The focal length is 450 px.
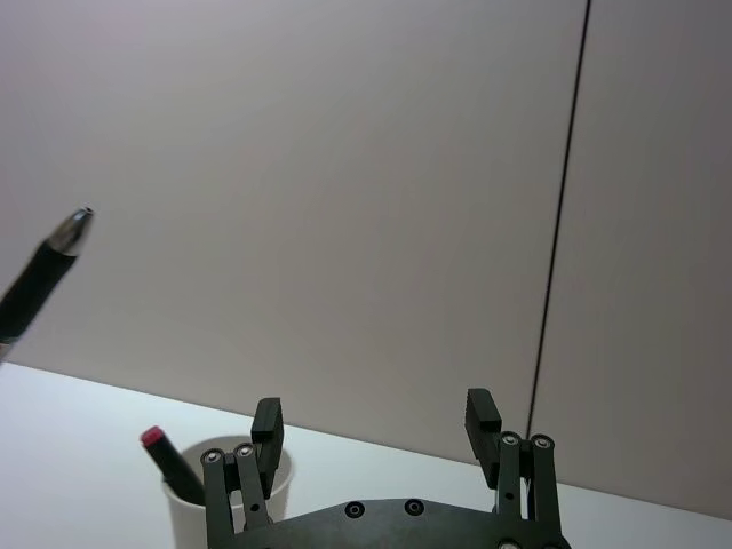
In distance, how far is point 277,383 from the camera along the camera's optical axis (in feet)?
1.902

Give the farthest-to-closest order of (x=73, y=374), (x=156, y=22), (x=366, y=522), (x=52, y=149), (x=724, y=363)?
(x=73, y=374) > (x=52, y=149) > (x=156, y=22) > (x=724, y=363) > (x=366, y=522)

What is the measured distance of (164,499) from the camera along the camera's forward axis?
0.447 m

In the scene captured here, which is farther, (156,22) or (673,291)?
(156,22)

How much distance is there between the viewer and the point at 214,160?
53.6 cm

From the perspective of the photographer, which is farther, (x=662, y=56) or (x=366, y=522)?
(x=662, y=56)

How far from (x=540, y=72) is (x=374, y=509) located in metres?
0.426

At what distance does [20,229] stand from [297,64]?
0.483 meters

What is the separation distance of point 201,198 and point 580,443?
0.517m

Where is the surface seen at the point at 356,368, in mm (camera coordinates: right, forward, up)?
(-8, 542, -113)

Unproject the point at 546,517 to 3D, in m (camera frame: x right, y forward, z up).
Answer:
(0.047, 0.116, -0.063)

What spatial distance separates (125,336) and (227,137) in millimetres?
325

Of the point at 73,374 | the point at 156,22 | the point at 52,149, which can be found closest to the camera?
the point at 156,22

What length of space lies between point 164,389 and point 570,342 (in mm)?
532

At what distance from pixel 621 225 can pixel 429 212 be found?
7.21 inches

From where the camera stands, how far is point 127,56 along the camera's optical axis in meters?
0.538

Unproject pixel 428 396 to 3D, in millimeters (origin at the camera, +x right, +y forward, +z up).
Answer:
(76, 522, -141)

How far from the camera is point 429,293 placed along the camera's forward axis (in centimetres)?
49.6

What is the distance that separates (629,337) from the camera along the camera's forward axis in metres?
0.442

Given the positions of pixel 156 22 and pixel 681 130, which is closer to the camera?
pixel 681 130

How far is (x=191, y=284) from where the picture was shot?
0.585m

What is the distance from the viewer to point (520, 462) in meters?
0.138

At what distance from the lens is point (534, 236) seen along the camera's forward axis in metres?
0.449
